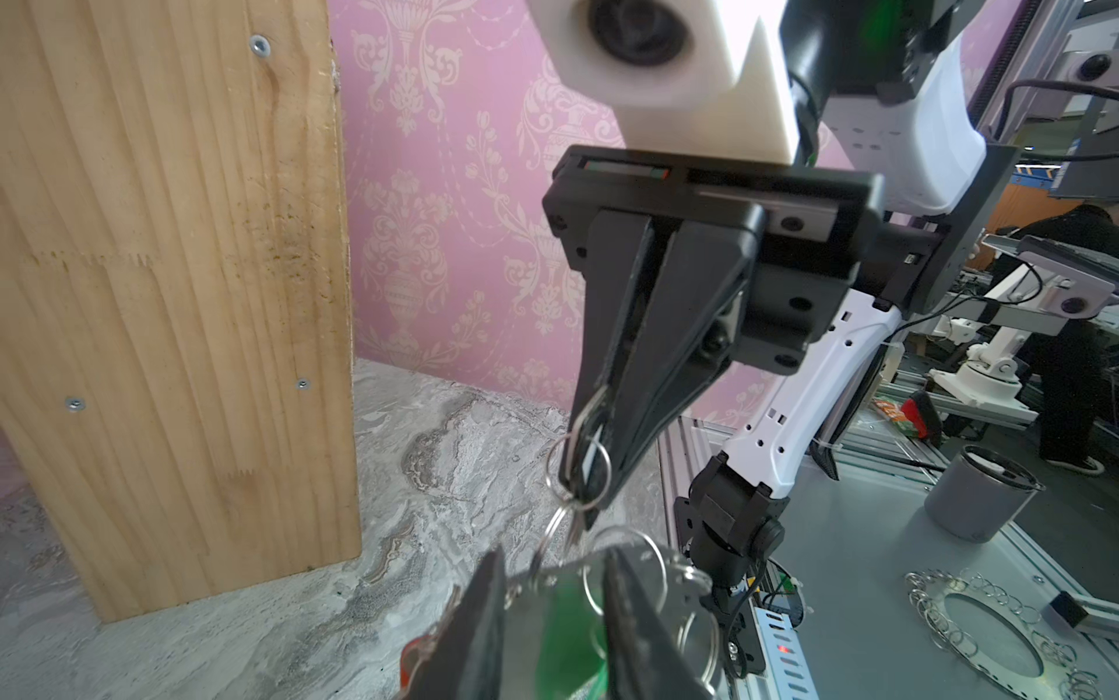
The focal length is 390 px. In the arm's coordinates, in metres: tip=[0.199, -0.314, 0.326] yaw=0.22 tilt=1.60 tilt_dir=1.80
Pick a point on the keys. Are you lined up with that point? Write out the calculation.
Keys: at (582, 445)
Where the gripper would land, going straight down: below the image
Error right in the image: about 0.005 m
Error up in the image: about 0.022 m
Image right, in the arm's axes = (cos(yaw), sin(yaw)) = (cos(0.22), sin(0.22)) = (0.976, 0.218)
Image up, in the arm's axes = (-sin(yaw), cos(yaw)) = (-0.218, 0.976)
Move = error right * image right + error up * image up = 0.005 * (0.976, 0.218) + 0.022 * (-0.218, 0.976) = (0.000, 0.023) m
Target = tip + move = (0.199, -0.314) + (0.000, 0.023) = (0.199, -0.291) m
Distance to move = sqrt(0.000^2 + 0.023^2) = 0.023 m
Lined up (within 0.02 m)? 0.023 >= 0.02, so no
